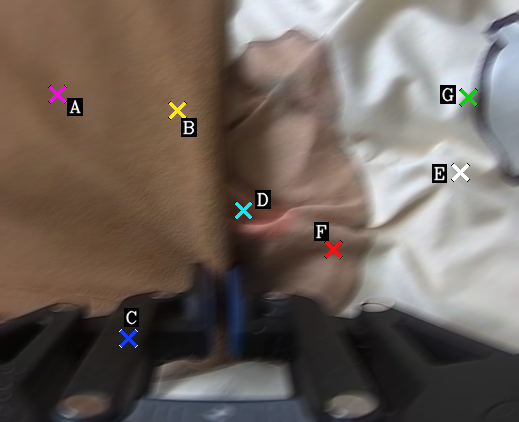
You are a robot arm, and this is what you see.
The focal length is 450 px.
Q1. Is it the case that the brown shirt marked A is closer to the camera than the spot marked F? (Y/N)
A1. N

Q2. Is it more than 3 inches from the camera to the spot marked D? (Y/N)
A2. Y

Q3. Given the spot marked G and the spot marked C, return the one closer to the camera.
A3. Checking the spot marked G against the spot marked C, the one with less depth is the spot marked C.

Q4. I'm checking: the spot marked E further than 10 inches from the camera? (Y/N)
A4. N

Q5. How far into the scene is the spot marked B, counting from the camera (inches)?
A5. The camera sees the spot marked B at a depth of 7.4 inches.

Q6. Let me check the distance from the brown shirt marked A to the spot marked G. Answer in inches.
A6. The spot marked G lies at a distance from the brown shirt marked A of about 7.7 inches.

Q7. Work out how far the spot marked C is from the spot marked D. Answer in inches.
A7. The straight-line distance between the spot marked C and the spot marked D is 4.3 inches.

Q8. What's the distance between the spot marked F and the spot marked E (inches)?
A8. In the real scene, the spot marked F and the spot marked E are separated by 2.2 inches, point to point.

